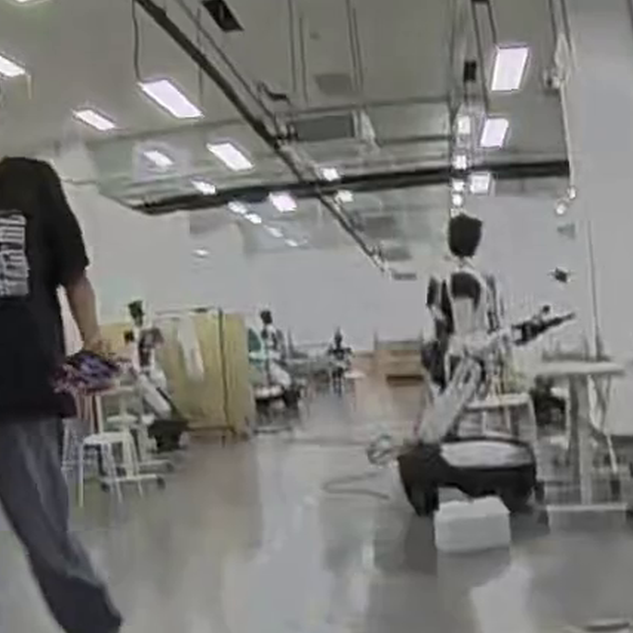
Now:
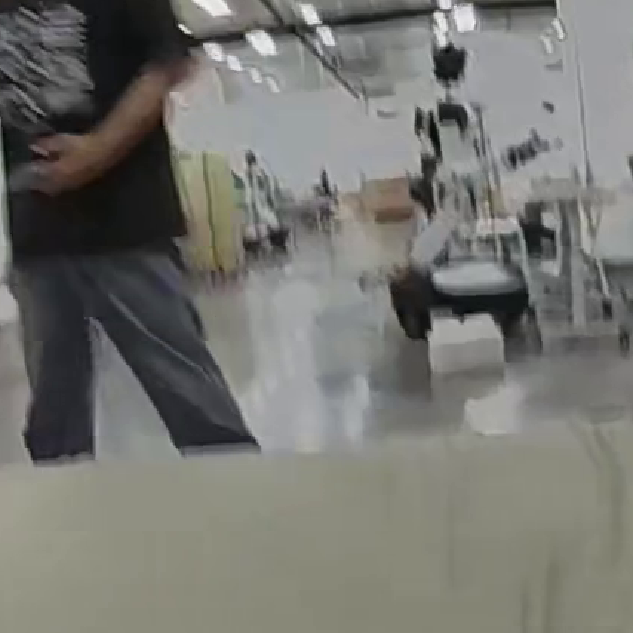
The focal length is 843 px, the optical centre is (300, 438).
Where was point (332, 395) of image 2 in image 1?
[337, 568]
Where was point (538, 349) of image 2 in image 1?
[545, 526]
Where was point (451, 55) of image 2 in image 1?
[466, 225]
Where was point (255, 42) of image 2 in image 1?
[275, 199]
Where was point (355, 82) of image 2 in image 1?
[371, 242]
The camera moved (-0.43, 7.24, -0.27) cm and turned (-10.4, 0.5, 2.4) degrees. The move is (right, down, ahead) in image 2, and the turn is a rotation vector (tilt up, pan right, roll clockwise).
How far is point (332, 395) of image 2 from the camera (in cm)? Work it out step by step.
Same point in image 1: (337, 568)
Lens distortion: small
Corrected for the turn = (337, 568) rotated by (10.4, -0.5, -2.4) degrees = (331, 412)
Parallax in y = 412 - 395 = 17 px
Pixels from centre = 412 - 438 = -26 px
Depth = (focal length * move down - pixels from centre * move ahead) / parallax = (843 * 7.24 - (-26) * (-0.27)) / 17 = (6103.32 - 7.02) / 17 = 6096.3 / 17 = 358.6 cm
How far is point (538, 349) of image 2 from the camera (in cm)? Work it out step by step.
Same point in image 1: (545, 526)
Lens distortion: too large to triangulate
Depth by eye: about 383.8 cm
